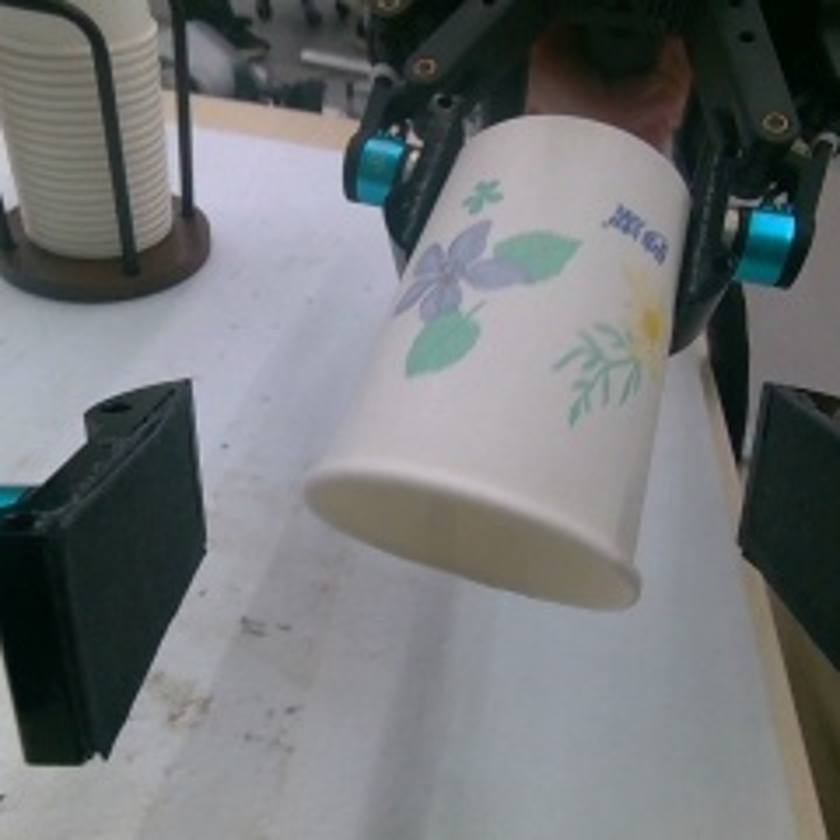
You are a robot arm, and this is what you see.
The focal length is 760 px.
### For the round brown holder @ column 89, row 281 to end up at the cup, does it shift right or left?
right

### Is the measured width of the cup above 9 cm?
no

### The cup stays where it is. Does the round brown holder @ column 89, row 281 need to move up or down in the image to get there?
down

